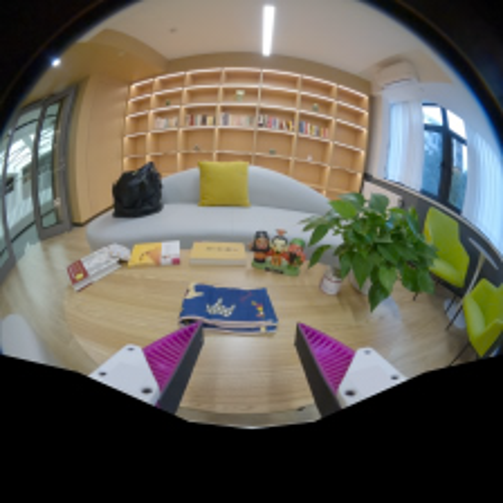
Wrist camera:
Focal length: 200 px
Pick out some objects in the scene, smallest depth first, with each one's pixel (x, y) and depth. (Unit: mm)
1. green potted plant: [382, 245]; 426 mm
2. blue folded cloth: [218, 308]; 491 mm
3. white red book: [95, 266]; 519 mm
4. colorful figurine: [295, 252]; 652 mm
5. colorful figurine: [279, 248]; 661 mm
6. colorful figurine: [259, 245]; 674 mm
7. yellow book: [165, 252]; 691 mm
8. yellow book: [200, 252]; 705 mm
9. black bag: [138, 194]; 1085 mm
10. yellow pillow: [221, 183]; 1438 mm
11. gray sofa: [279, 200]; 1597 mm
12. wooden bookshelf: [313, 131]; 2480 mm

